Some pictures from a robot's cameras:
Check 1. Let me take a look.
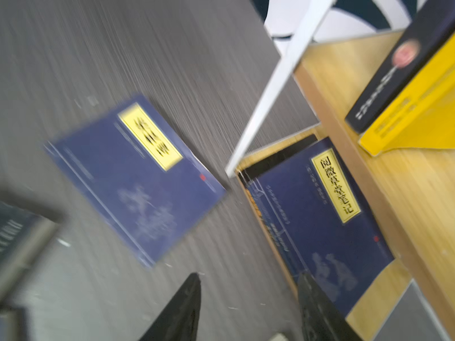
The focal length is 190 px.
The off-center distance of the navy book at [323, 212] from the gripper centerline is 97 millimeters right.
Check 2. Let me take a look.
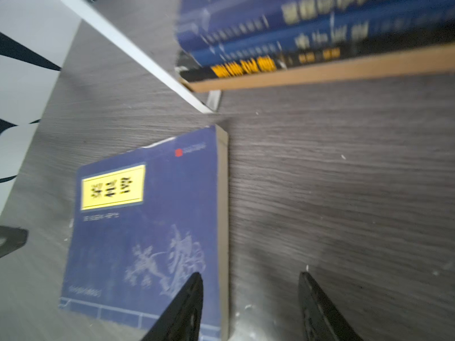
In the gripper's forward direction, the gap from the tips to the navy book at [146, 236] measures 53 millimeters.
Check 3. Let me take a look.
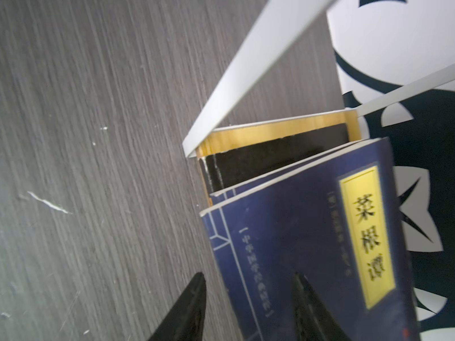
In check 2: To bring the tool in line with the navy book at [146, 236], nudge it left.
